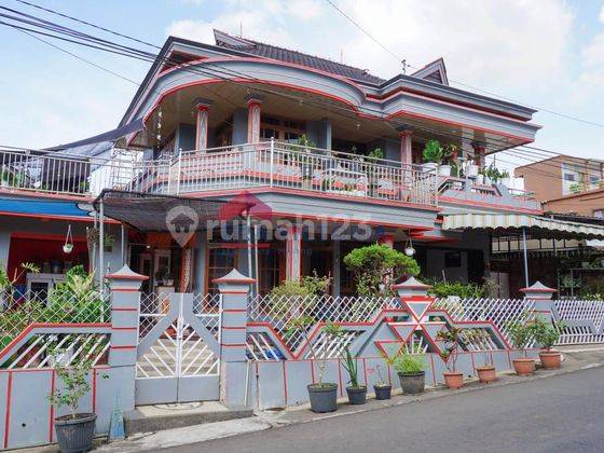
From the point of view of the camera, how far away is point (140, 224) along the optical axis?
1054 cm

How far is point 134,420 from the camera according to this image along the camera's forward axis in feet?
18.4

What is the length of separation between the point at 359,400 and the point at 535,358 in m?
4.58

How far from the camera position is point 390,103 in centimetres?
1408

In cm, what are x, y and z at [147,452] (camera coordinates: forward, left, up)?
(513, 166, -243)

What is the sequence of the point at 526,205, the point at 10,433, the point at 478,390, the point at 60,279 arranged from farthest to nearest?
the point at 526,205 > the point at 60,279 > the point at 478,390 > the point at 10,433

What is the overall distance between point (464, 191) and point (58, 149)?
1119 cm

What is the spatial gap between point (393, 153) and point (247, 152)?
671 centimetres

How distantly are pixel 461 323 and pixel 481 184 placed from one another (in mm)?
7275

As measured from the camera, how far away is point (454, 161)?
51.1 feet

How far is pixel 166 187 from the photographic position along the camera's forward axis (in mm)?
10691

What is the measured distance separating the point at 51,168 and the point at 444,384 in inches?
364

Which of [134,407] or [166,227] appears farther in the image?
[166,227]

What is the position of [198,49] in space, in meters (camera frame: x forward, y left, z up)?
(11.70, 2.51, 4.32)

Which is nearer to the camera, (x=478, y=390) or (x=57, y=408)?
(x=57, y=408)

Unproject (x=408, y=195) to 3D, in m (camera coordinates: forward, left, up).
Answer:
(11.87, -2.53, 0.74)

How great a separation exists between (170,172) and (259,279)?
3.46 m

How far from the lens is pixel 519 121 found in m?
16.2

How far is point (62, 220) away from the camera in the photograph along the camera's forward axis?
1100cm

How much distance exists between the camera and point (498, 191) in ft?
50.4

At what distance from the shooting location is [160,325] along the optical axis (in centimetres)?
628

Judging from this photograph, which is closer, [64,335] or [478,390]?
[64,335]

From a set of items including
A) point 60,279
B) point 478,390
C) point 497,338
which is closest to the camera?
point 478,390
